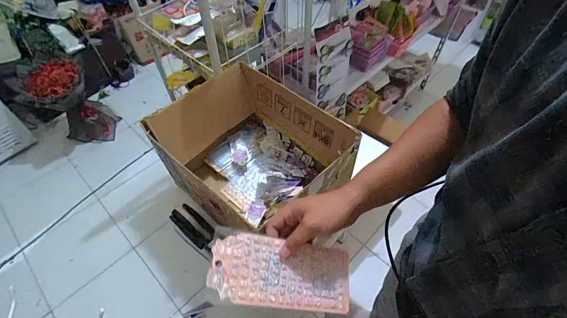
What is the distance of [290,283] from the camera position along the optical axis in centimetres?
45.6

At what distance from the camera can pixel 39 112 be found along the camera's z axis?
1.818 metres

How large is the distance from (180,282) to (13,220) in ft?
3.171

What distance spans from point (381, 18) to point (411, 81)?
606mm

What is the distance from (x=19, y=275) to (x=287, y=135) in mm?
1417

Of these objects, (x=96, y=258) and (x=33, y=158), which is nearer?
(x=96, y=258)

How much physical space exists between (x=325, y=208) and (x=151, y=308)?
3.946 feet

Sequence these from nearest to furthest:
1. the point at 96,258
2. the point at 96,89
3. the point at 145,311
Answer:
1. the point at 145,311
2. the point at 96,258
3. the point at 96,89

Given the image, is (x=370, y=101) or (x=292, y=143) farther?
(x=370, y=101)

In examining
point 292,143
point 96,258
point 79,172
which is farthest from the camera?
point 79,172

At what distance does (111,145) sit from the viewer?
1828 millimetres

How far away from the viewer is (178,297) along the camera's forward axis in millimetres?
1355

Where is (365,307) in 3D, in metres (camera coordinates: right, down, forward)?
(0.337, 0.612, 1.284)

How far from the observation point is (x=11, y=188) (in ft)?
5.498

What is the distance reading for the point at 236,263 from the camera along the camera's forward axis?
43.6 centimetres

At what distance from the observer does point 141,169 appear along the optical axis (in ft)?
5.575

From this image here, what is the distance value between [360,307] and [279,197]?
2.628 feet

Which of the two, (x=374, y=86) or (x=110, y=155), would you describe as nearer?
(x=374, y=86)

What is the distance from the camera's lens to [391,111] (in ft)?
5.473

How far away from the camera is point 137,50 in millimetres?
2154

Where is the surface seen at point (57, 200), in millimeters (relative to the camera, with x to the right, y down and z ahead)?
(-1219, 223, 1678)

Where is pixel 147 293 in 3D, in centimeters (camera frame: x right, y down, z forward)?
(-59.9, 59.2, 136.9)

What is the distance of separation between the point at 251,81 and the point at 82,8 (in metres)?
1.682
